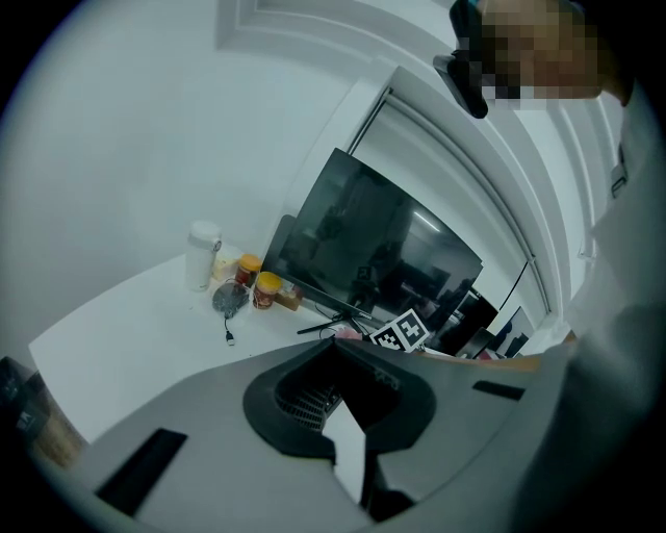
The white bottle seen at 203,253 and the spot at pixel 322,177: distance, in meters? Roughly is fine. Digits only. 0.33
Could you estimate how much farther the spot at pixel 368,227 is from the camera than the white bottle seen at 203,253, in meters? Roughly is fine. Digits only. 0.10
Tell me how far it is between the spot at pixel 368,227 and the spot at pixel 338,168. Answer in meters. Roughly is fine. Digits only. 0.17
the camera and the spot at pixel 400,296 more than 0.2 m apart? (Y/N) Y
